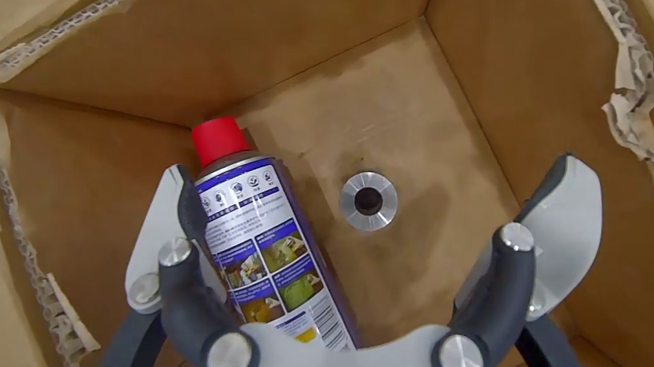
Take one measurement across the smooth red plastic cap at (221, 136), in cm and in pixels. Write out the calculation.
True size: about 3.1 cm
Edges: (195, 148), (240, 129)
Size in the image = sqrt((240 - 195)^2 + (148 - 129)^2) = 49 px
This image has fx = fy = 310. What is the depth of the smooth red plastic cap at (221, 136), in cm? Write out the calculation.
Distance = focal length * true size / size in the image = 310 * 3.1 / 49 = 19.6 cm
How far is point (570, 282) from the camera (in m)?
0.080
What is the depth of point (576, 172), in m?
0.087
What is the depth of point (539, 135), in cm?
17.2
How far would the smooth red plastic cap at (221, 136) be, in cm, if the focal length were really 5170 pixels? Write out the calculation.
Distance = focal length * true size / size in the image = 5170 * 3.1 / 49 = 327.1 cm
